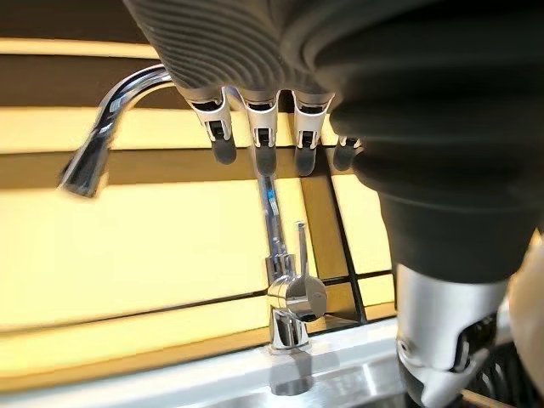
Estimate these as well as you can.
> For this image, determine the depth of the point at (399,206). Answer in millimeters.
72 millimeters
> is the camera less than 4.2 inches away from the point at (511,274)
yes
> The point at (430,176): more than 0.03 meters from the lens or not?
yes
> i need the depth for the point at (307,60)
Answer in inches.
2.4 inches
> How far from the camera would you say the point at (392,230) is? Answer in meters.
0.080 meters
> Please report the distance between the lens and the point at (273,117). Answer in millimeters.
155 millimeters
